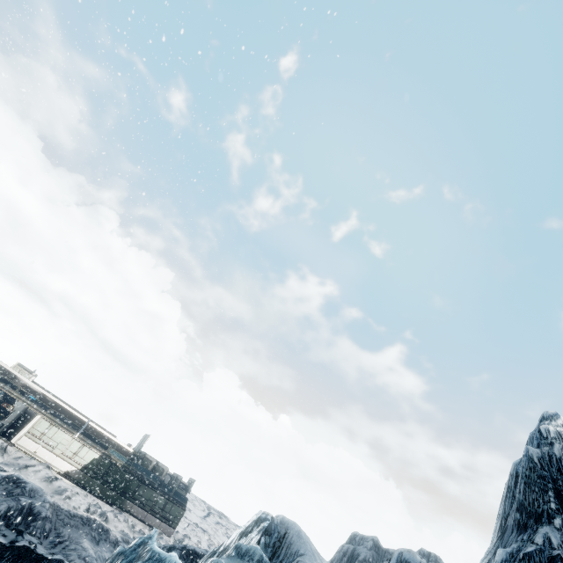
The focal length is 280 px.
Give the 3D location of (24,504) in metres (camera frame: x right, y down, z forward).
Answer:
(-12.91, 11.19, 14.12)

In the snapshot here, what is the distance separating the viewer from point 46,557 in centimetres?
1030

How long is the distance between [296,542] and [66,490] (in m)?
26.7

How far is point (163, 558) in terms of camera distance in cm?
798

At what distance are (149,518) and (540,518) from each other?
109 feet

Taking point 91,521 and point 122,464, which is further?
point 122,464

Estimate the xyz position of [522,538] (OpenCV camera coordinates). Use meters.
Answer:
(12.28, 13.13, 14.37)

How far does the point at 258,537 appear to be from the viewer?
23.3 ft

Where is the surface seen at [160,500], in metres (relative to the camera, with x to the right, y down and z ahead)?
(-13.03, 23.55, 30.33)

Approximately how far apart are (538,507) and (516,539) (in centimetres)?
210

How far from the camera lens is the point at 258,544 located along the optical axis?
6.66 meters

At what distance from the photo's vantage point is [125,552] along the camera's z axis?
8.20 m

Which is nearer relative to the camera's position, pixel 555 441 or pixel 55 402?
pixel 555 441

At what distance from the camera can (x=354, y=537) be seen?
120ft

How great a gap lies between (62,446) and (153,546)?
1088 inches

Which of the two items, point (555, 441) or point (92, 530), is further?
point (555, 441)

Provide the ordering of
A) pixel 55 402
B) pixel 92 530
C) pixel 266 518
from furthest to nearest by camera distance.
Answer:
pixel 55 402 > pixel 92 530 > pixel 266 518

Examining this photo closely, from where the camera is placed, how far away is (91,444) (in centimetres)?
2925

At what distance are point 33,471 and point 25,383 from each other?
1041 centimetres

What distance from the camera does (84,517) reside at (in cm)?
1619

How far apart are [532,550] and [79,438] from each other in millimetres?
36275

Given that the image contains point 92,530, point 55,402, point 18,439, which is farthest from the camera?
point 55,402

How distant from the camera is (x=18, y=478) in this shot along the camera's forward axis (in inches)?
622
